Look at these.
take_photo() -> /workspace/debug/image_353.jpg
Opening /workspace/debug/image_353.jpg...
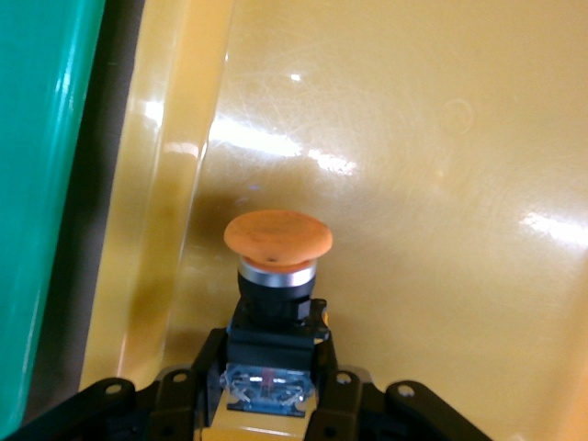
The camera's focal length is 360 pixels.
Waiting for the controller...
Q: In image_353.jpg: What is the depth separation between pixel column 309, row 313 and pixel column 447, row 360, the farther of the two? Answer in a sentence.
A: The additional distance from the camera to pixel column 447, row 360, beyond pixel column 309, row 313, is 38 mm.
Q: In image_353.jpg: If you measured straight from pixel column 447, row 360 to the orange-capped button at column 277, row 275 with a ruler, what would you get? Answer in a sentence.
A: The Euclidean distance from pixel column 447, row 360 to the orange-capped button at column 277, row 275 measures 115 mm.
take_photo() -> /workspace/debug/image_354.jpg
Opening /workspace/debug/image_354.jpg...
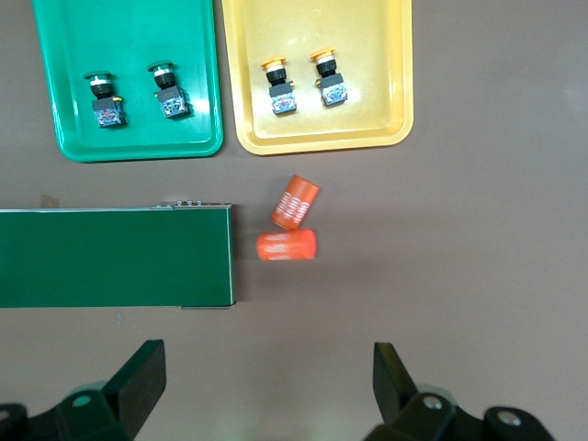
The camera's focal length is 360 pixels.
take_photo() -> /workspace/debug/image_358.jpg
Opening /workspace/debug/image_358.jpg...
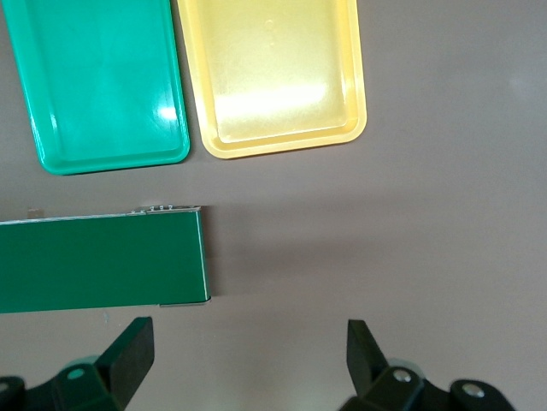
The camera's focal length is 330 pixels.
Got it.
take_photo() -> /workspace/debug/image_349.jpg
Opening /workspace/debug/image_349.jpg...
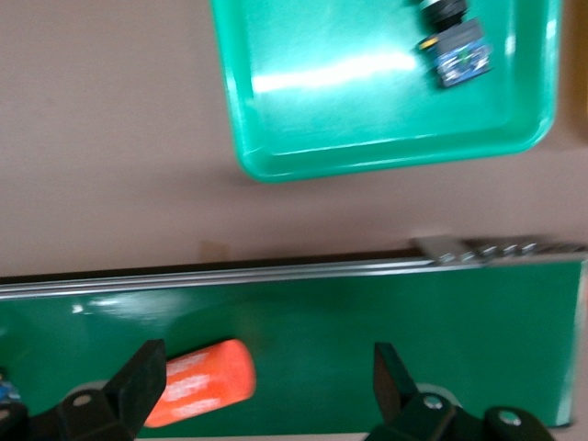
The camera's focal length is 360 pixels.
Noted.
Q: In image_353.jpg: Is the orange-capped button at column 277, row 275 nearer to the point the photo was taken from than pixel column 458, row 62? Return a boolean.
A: True
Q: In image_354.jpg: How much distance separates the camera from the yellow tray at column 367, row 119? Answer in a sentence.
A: Looking through the camera, the yellow tray at column 367, row 119 is about 554 mm away.
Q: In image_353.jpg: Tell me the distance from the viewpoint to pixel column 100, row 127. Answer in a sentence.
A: Pixel column 100, row 127 has a depth from the camera of 148 mm.
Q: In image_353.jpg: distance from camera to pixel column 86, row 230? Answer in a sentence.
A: The z-distance from the camera to pixel column 86, row 230 is 154 mm.
